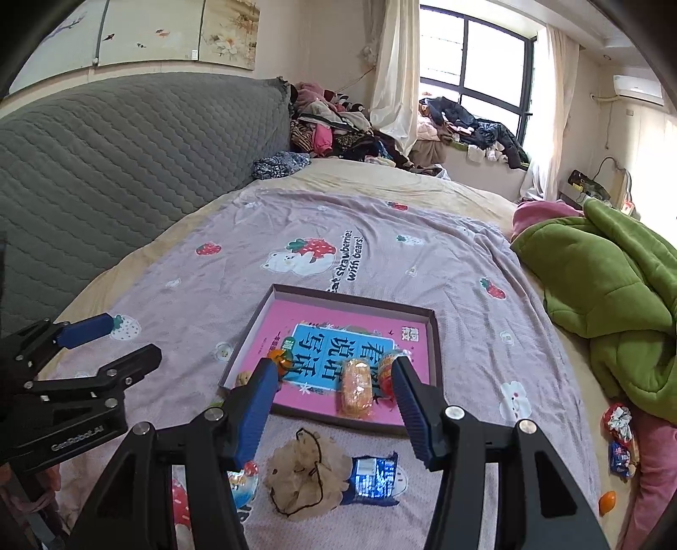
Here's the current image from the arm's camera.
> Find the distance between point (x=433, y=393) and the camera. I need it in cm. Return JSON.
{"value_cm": 8.9}
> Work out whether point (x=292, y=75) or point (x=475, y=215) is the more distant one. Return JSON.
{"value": "point (x=292, y=75)"}
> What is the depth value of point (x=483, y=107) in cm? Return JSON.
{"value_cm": 216.5}
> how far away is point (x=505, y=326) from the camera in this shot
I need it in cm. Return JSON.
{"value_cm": 45.2}
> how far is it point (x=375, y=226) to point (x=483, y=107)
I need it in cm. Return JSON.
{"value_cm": 306.7}
